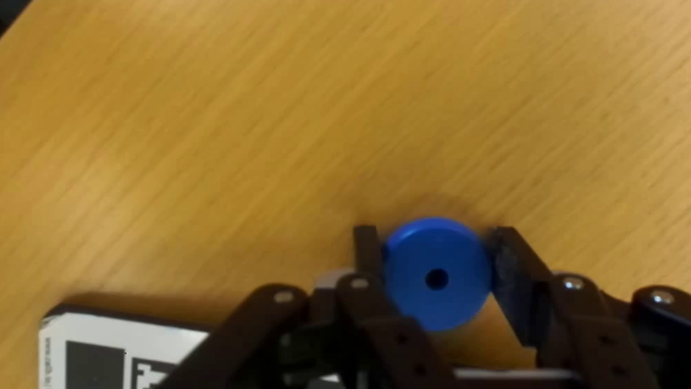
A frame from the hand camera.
Of the blue token seen at [436, 284] and point [302, 316], the more remote from the camera is the blue token seen at [436, 284].
The table seen at [210, 110] and the blue token seen at [436, 284] sit about 9.1 cm from each other.
As the crow flies, point [597, 68] to point [393, 176] is 7.2 cm.
